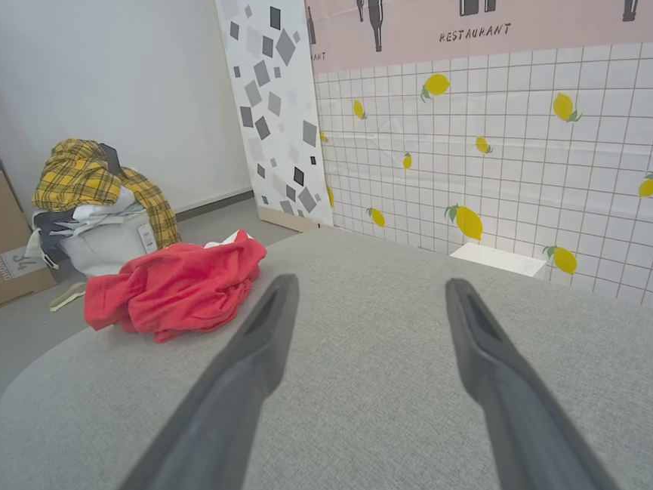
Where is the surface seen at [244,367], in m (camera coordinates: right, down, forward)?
(-0.016, 0.025, 0.078)

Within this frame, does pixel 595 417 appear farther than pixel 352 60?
No

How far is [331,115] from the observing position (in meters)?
1.24

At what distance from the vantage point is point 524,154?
0.82 metres

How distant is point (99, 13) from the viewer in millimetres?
1628

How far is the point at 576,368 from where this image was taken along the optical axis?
28.3 centimetres

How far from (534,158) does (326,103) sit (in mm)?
685

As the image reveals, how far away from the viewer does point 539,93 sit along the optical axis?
2.489 ft

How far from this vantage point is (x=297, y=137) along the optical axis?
1.40 m

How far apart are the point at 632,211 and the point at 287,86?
110.4cm

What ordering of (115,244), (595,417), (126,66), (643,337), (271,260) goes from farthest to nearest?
(126,66), (115,244), (271,260), (643,337), (595,417)

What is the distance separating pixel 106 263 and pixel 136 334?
3.724 feet

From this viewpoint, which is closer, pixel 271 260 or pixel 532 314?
pixel 532 314

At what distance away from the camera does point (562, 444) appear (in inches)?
2.28

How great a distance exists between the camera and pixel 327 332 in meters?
0.38

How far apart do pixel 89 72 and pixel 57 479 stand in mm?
1825

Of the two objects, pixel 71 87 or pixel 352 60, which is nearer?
pixel 352 60

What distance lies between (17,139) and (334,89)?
131.5cm

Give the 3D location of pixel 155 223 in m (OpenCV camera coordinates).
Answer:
(-0.657, -0.082, 1.506)

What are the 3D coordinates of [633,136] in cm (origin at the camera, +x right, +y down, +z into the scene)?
(58.4, -20.8, 65.9)

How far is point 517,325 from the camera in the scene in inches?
13.44

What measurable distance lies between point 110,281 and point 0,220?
1.36m

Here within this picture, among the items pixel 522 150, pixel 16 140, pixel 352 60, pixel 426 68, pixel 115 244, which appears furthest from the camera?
pixel 16 140
